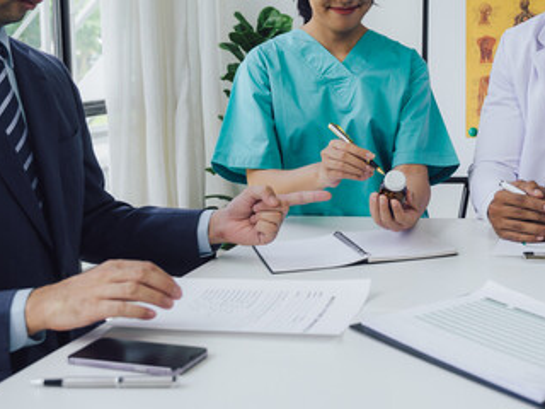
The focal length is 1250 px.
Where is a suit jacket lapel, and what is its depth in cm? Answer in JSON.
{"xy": [43, 132], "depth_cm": 161.5}
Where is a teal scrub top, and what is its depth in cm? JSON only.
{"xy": [339, 97], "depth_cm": 221.9}
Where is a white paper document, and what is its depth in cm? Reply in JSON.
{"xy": [259, 305], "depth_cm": 152.5}
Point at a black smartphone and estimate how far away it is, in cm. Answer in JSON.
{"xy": [138, 357], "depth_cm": 132.9}
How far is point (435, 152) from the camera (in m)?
2.222
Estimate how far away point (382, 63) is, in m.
2.224
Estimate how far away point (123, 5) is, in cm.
296.2
